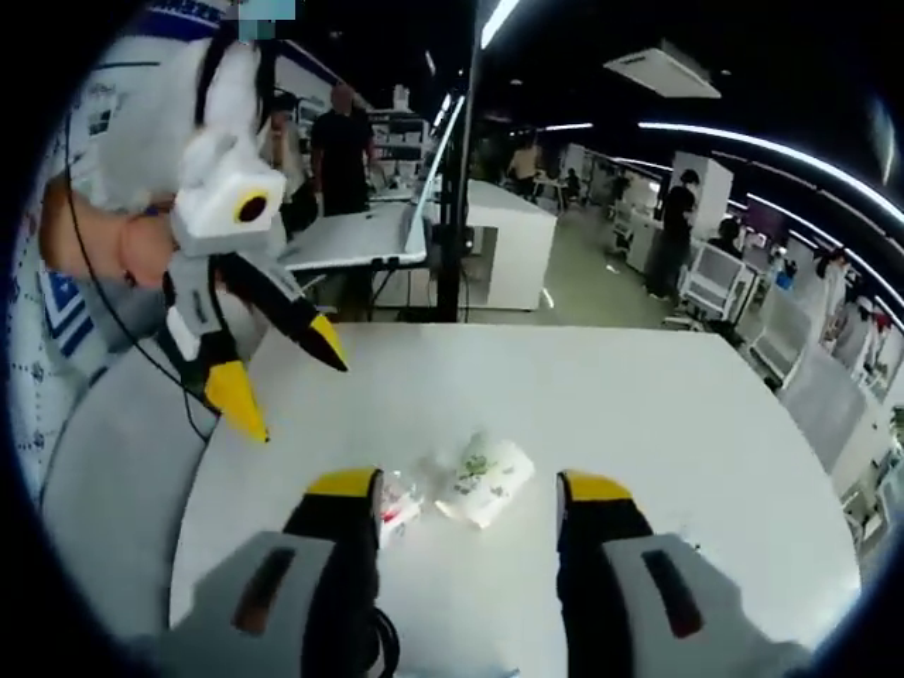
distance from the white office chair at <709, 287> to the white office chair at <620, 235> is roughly 227.8 cm
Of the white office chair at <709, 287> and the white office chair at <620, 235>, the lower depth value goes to the white office chair at <709, 287>.
